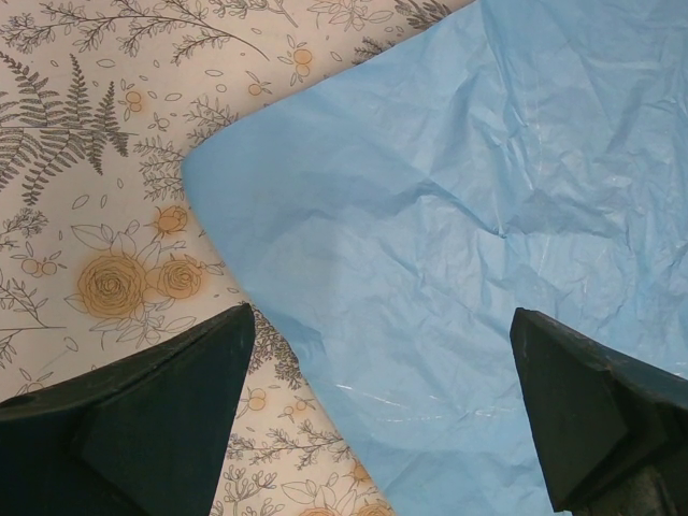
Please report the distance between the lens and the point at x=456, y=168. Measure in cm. about 33.4cm
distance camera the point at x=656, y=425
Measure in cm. about 6.5cm
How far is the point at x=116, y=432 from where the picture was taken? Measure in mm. about 80mm
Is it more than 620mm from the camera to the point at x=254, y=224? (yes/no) no
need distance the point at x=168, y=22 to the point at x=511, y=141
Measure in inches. about 10.1in
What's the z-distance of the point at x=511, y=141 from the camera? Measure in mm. about 346mm
